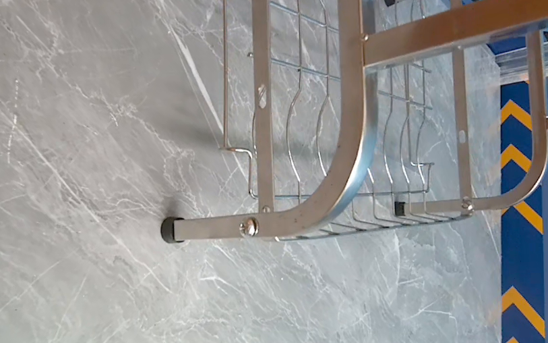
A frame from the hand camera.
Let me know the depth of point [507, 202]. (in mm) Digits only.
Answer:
440
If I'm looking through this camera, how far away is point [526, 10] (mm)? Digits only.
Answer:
151
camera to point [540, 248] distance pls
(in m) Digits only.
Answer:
0.817
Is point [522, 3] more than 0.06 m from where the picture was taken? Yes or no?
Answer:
yes
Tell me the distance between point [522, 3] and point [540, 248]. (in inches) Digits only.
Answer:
31.1
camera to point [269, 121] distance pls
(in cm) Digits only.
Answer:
24.7
